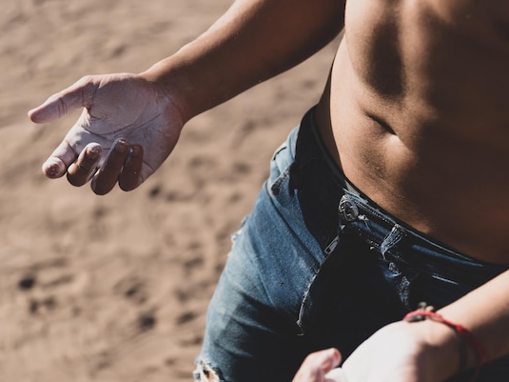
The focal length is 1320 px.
In the real world, the longest dimension of the red bracelet at pixel (460, 333) is about 63 mm.
